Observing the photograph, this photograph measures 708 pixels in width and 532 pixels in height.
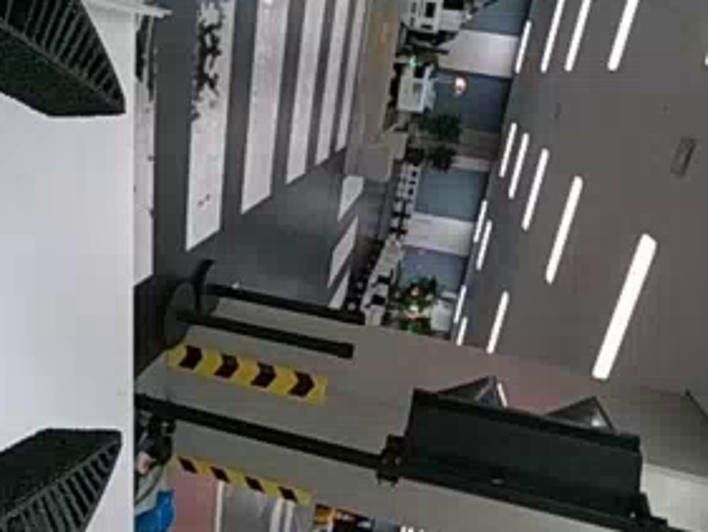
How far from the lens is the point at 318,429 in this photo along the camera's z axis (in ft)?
8.69

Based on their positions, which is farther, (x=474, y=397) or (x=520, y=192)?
(x=520, y=192)

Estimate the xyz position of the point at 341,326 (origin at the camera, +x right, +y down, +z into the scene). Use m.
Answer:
(-0.080, 0.363, 3.281)

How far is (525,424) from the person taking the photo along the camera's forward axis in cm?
174.4

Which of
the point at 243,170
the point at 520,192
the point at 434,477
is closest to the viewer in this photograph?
the point at 434,477

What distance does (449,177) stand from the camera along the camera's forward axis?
49.458ft

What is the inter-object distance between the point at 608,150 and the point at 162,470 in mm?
4873

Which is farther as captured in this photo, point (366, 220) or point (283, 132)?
point (366, 220)

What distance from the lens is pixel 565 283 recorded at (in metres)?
5.88

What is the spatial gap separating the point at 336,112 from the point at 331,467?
3.79 meters

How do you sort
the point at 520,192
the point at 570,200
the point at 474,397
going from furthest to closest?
the point at 520,192
the point at 570,200
the point at 474,397

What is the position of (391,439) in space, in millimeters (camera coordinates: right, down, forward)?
(122, 576, 1806)

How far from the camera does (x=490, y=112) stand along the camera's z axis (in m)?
14.54

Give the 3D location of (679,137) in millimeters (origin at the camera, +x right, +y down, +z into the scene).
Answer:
(2265, -899, 3915)

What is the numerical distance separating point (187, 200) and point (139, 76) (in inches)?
27.71

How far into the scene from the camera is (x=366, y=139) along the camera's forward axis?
7.04 metres

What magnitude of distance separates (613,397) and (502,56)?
1301.1 cm

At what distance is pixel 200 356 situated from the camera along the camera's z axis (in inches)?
104.75

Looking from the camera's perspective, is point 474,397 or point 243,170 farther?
point 243,170

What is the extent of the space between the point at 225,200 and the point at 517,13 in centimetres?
1327.3

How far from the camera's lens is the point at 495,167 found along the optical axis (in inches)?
554.61

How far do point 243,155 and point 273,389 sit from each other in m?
1.36

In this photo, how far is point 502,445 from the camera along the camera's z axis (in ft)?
5.72
